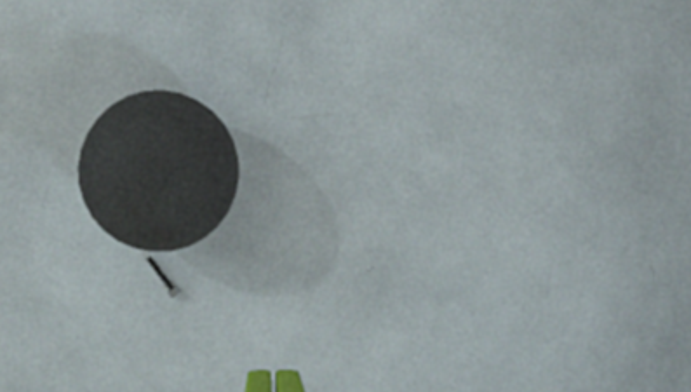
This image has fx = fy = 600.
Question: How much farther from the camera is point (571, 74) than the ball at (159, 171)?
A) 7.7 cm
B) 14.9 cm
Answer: A) 7.7 cm

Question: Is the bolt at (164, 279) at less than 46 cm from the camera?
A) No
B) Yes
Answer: B) Yes

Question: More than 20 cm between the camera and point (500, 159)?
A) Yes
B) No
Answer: A) Yes

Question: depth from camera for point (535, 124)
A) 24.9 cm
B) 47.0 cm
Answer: A) 24.9 cm

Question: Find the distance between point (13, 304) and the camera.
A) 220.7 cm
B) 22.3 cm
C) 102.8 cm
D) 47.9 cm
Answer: B) 22.3 cm

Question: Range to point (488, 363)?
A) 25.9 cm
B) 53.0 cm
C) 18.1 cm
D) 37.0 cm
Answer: A) 25.9 cm

